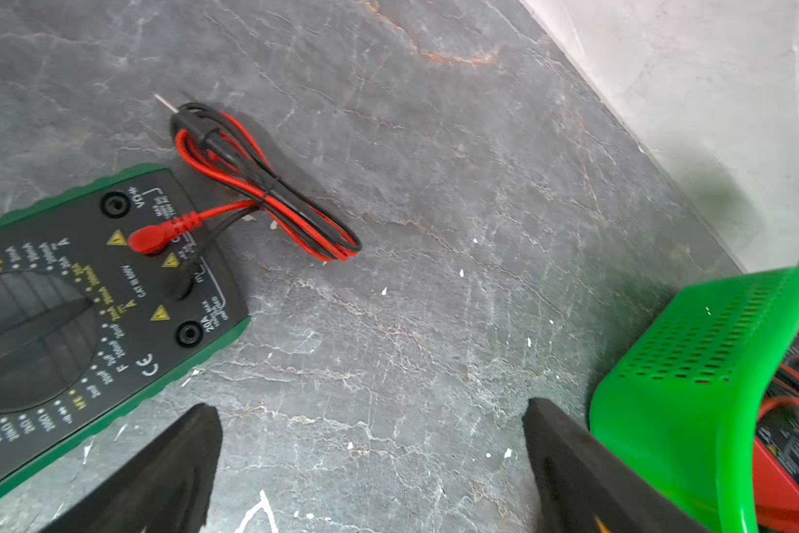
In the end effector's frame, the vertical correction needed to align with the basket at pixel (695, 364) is 0.068 m down.
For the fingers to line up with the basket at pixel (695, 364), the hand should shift 0.199 m to the right.
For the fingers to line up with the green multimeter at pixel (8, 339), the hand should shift 0.122 m to the left.
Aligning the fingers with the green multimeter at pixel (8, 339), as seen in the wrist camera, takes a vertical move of 0.011 m up.
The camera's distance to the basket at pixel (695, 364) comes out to 0.201 m.
